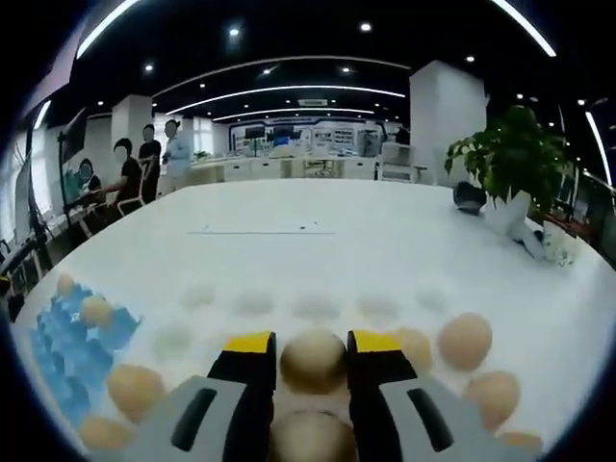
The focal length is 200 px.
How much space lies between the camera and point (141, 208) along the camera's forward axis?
59.4 centimetres

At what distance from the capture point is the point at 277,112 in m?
4.943

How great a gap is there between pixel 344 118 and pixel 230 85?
3.219 meters

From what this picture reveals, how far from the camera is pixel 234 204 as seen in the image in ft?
1.758

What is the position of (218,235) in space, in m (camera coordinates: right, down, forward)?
(-0.172, -0.005, 0.352)

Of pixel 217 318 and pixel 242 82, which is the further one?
pixel 242 82

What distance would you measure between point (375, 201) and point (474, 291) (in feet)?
1.285

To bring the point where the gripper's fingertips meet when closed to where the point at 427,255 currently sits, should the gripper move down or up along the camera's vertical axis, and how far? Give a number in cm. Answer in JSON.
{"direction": "up", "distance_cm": 2.8}

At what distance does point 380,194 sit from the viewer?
0.613 metres

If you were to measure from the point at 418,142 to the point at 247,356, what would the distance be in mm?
3929

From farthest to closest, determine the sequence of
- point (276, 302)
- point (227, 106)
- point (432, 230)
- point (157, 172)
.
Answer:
point (227, 106) → point (157, 172) → point (432, 230) → point (276, 302)

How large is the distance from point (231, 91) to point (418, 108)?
172.40 inches

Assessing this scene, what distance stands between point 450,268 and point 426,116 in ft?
11.527

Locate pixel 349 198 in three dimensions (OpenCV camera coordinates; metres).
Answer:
(0.109, -0.112, 0.563)

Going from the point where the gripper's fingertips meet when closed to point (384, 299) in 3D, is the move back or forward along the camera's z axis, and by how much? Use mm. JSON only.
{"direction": "forward", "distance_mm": 73}

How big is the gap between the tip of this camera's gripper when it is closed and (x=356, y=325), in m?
0.059

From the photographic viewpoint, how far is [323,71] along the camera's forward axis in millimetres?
3288

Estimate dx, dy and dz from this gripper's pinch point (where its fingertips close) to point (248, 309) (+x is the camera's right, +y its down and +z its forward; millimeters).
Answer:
(-74, 17, 62)

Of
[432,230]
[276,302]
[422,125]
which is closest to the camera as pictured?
[276,302]

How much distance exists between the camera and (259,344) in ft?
0.287

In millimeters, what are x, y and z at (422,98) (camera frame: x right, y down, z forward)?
(1911, -2409, 2502)

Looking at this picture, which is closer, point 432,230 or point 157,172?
point 432,230

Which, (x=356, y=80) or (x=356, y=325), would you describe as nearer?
(x=356, y=325)

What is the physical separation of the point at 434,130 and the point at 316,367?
137.43 inches

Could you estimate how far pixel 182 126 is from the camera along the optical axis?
439.0cm

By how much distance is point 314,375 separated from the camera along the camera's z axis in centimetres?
8.4

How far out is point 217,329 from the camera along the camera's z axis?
0.526 feet
